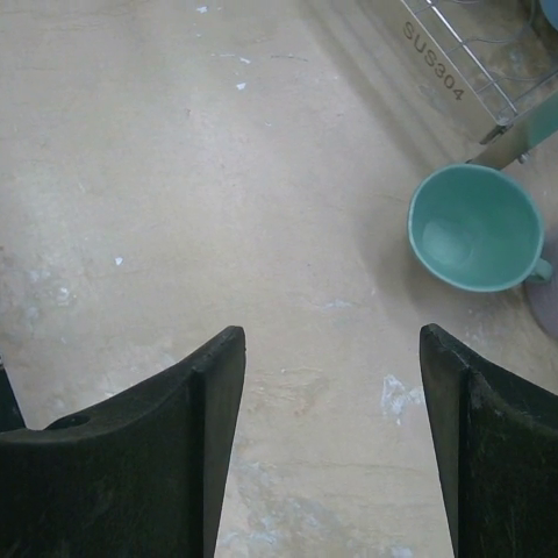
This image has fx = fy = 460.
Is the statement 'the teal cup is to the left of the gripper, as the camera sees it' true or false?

False.

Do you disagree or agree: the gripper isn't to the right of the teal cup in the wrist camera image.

Agree.

